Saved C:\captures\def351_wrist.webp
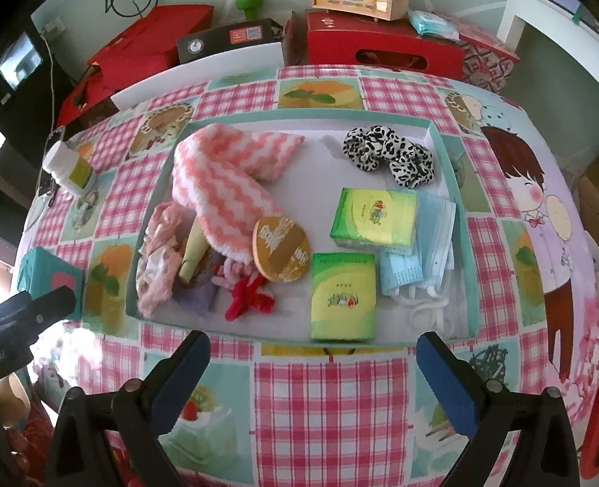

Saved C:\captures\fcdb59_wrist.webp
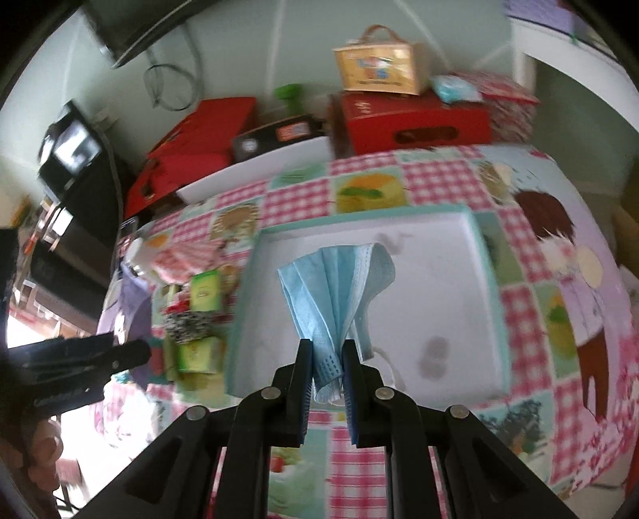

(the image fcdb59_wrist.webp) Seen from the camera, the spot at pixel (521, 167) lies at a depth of 29.2 cm.
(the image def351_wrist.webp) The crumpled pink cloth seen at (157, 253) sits 18.2 cm from the camera.
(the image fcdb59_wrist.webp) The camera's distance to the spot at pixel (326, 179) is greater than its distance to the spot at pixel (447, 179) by 7.1 cm.
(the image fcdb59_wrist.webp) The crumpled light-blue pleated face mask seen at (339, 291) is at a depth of 13.8 cm.
